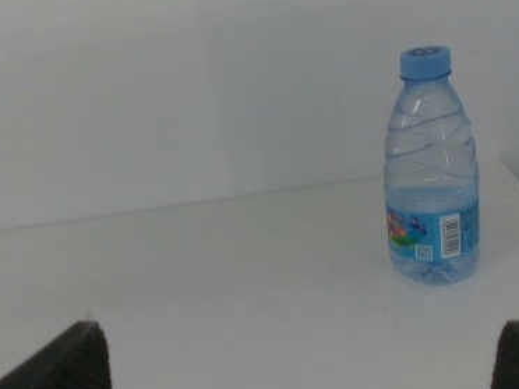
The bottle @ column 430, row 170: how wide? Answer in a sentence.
To grasp the bottle @ column 430, row 170, the gripper must open about 60 millimeters.

